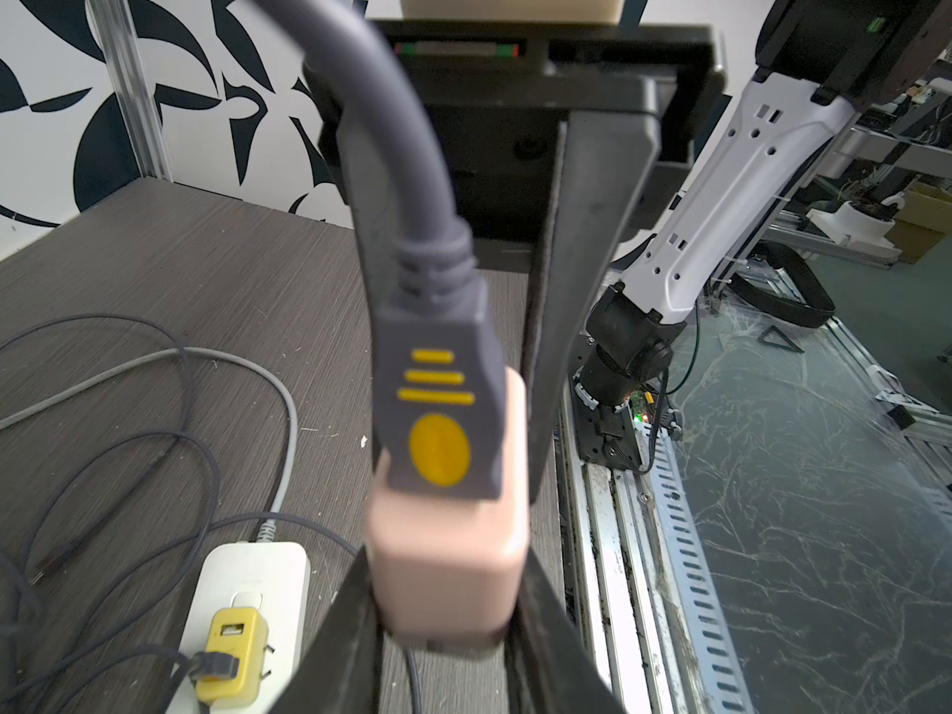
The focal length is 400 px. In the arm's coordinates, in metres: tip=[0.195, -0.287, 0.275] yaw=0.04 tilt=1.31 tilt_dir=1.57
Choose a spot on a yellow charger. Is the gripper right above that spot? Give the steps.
Yellow charger: at (238, 630)
Going straight down, the gripper lands at: (437, 569)
Error right in the image ≈ -0.091 m
Error up in the image ≈ 0.033 m (measured parallel to the ground, though from here the point appears below the landing spot)
Image right, in the arm's axes = (cos(yaw), sin(yaw)) = (cos(0.04), sin(0.04)) = (0.999, 0.040)
Image up, in the arm's axes = (-sin(yaw), cos(yaw)) = (-0.040, 0.999)
Move = error right × image right + error up × image up = -0.091 × (0.999, 0.040) + 0.033 × (-0.040, 0.999) = (-0.092, 0.029) m
Target = tip + move = (0.195, -0.287) + (-0.092, 0.029) = (0.103, -0.258) m
Distance to move = √((-0.092)² + 0.029²) = 0.096 m
Lined up (within 0.02 m)? 0.096 ≥ 0.02, so no
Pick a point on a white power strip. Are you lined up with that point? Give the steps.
White power strip: at (257, 576)
Going straight down, the gripper lands at: (437, 569)
Error right in the image ≈ -0.099 m
Error up in the image ≈ 0.075 m
Image right, in the arm's axes = (cos(yaw), sin(yaw)) = (cos(0.04), sin(0.04)) = (0.999, 0.040)
Image up, in the arm's axes = (-sin(yaw), cos(yaw)) = (-0.040, 0.999)
Move = error right × image right + error up × image up = -0.099 × (0.999, 0.040) + 0.075 × (-0.040, 0.999) = (-0.102, 0.071) m
Target = tip + move = (0.195, -0.287) + (-0.102, 0.071) = (0.093, -0.216) m
Distance to move = √((-0.102)² + 0.071²) = 0.124 m
Lined up (within 0.02 m)? 0.124 ≥ 0.02, so no
